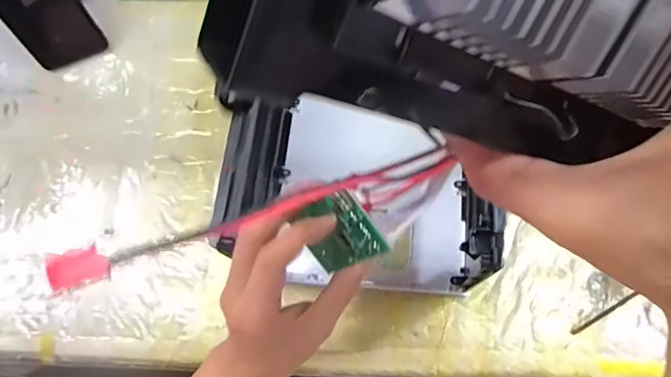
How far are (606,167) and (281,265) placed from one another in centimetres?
20.9

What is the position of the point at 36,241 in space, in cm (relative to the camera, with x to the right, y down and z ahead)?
(-29.5, 5.2, 50.7)

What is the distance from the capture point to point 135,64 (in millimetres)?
594

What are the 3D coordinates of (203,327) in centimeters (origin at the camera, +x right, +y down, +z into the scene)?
(-11.9, 12.6, 45.5)

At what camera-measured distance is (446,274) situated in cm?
44.2

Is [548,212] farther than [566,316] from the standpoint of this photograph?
No

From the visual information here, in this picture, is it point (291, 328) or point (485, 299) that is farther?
point (485, 299)

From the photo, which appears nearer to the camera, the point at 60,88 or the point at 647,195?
the point at 647,195

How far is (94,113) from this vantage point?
55.1cm

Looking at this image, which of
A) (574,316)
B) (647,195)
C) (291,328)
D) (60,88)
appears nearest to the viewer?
(647,195)

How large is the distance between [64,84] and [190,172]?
18.8 cm

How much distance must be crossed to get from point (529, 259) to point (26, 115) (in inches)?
21.92

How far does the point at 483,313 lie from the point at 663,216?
0.317m

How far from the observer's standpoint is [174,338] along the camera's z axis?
17.98 inches

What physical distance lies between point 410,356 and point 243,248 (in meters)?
0.206

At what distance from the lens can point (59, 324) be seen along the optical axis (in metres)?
0.469

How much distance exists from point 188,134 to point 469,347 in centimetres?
35.7

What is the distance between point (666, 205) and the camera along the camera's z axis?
0.459 ft

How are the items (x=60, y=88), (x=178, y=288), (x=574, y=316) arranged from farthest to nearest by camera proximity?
1. (x=60, y=88)
2. (x=178, y=288)
3. (x=574, y=316)

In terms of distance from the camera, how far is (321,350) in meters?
0.428

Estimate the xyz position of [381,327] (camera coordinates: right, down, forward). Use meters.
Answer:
(0.043, 0.127, 0.440)

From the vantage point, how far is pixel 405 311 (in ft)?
1.458

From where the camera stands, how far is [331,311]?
1.115 feet
